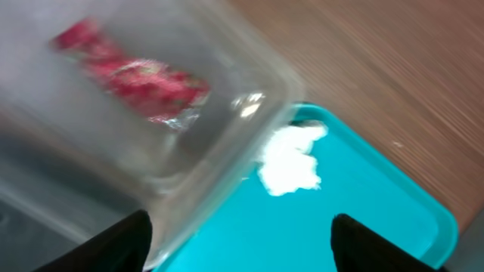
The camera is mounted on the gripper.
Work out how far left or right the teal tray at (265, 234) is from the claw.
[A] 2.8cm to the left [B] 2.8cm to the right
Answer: [B] 2.8cm to the right
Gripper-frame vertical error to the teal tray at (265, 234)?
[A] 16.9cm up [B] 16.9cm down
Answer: [B] 16.9cm down
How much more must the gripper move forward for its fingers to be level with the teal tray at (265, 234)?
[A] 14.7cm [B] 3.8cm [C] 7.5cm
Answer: [A] 14.7cm
